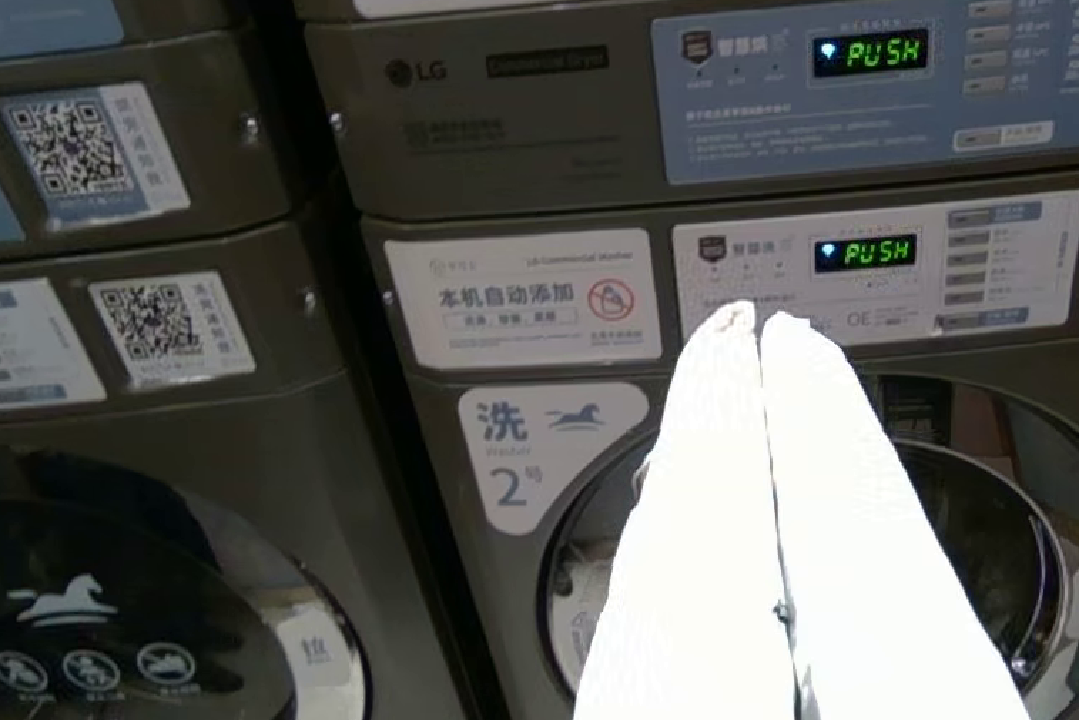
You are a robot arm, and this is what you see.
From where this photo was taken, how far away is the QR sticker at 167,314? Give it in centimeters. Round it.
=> 69 centimeters
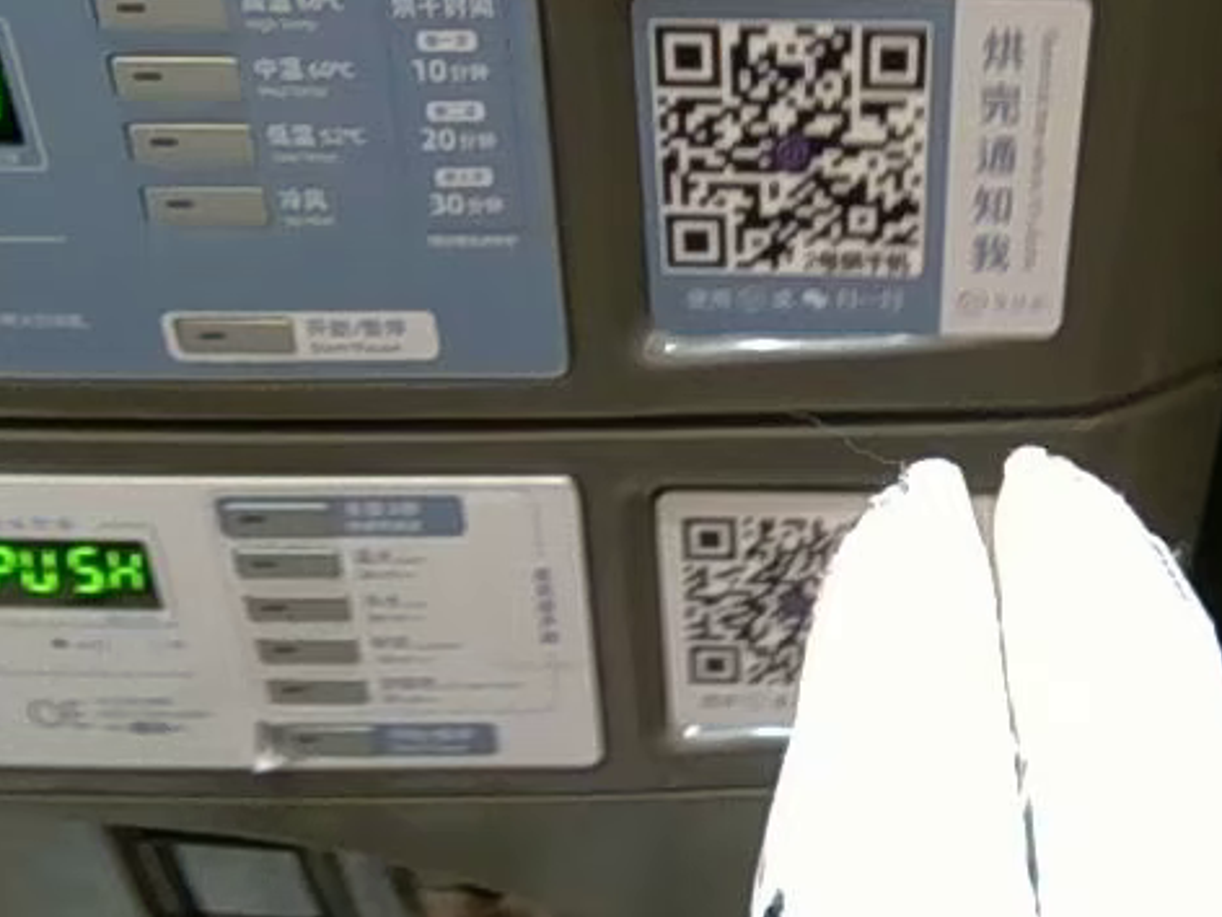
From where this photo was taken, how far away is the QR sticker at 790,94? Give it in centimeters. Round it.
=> 37 centimeters
